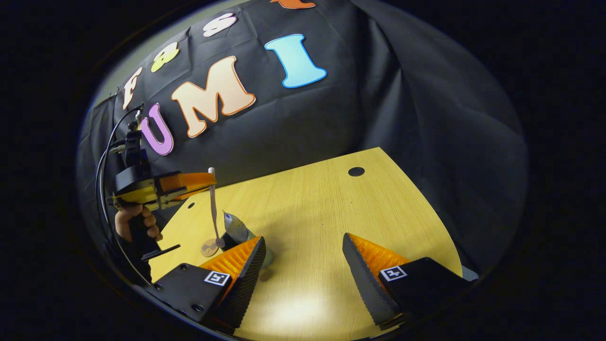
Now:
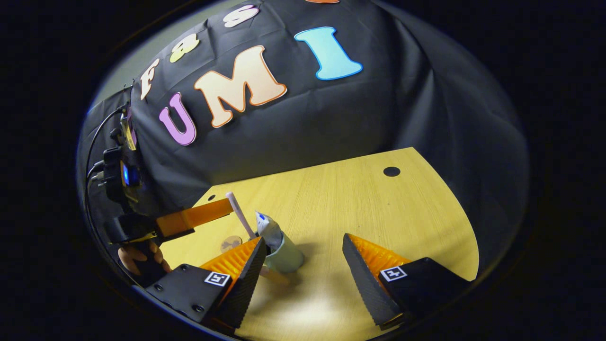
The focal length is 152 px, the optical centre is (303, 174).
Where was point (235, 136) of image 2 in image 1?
[209, 145]
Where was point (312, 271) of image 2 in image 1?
[281, 267]
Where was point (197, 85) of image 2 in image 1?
[173, 96]
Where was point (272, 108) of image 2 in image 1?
[243, 117]
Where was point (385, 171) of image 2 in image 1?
[350, 172]
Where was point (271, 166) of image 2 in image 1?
[244, 173]
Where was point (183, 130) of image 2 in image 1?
[162, 140]
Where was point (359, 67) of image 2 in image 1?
[323, 73]
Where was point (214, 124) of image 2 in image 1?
[189, 134]
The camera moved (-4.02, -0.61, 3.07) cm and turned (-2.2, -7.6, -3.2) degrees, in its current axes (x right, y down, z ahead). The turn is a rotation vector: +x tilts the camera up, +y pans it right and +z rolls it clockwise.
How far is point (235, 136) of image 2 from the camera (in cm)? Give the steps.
Match in image 1: (209, 145)
Lens distortion: too large to triangulate
Depth ≈ 62.7 cm
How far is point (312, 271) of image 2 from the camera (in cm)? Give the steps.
Match in image 1: (281, 267)
Lens distortion: too large to triangulate
Depth ≈ 24.6 cm
